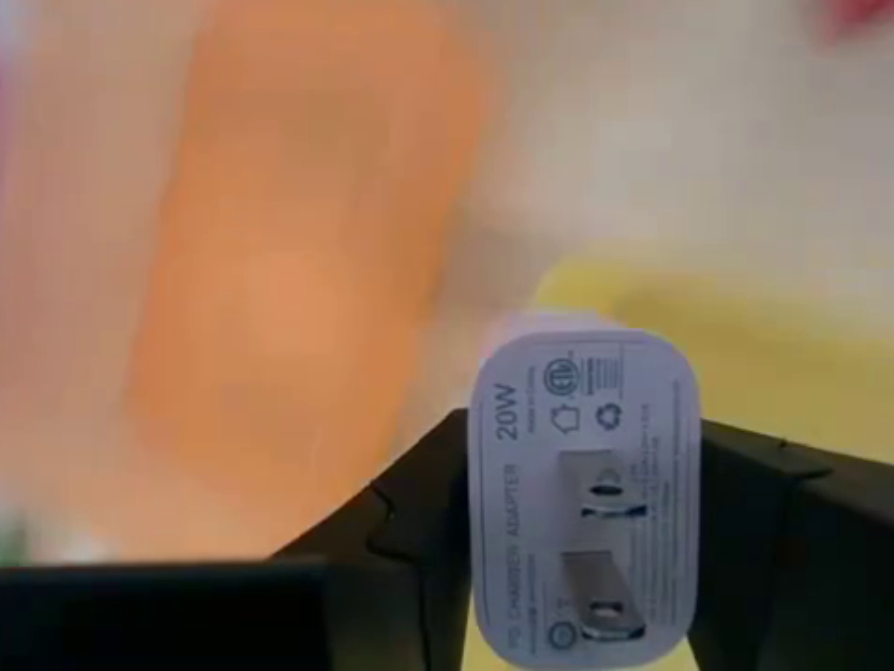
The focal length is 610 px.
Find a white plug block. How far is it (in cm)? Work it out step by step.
Position in the image: (585, 401)
Endpoints: (470, 492), (699, 492)
Size in the image = 699 − 470 = 229 px
Actual size ≈ 2.9 cm
Depth = focal length × actual size ÷ size in the image = 610 × 2.9 ÷ 229 = 7.7 cm
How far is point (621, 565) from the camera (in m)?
0.076
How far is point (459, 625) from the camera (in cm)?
8.0
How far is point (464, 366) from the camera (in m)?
0.258
